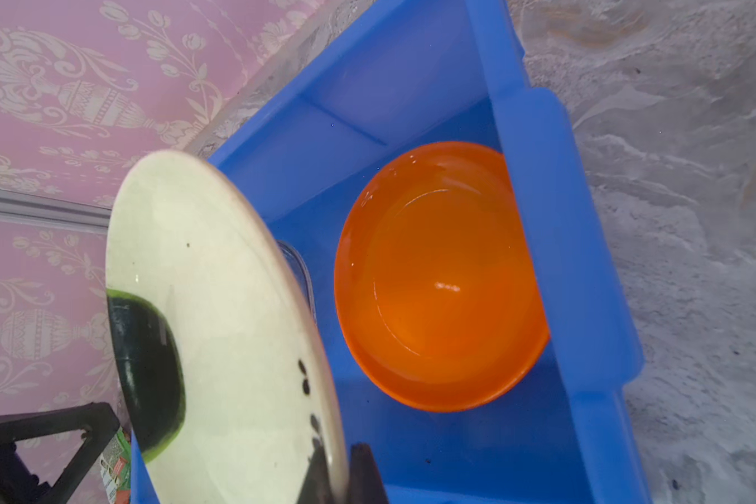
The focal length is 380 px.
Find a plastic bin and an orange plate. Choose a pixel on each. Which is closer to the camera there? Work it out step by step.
Plastic bin: pixel (515, 480), depth ≈ 20.0 cm
Orange plate: pixel (437, 294), depth ≈ 23.1 cm
Comparison: 20.0 < 23.1
Answer: plastic bin
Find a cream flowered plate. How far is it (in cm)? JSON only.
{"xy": [225, 376], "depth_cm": 13.9}
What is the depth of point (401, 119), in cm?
24.5
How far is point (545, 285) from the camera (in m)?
0.117
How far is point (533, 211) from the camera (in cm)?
12.1
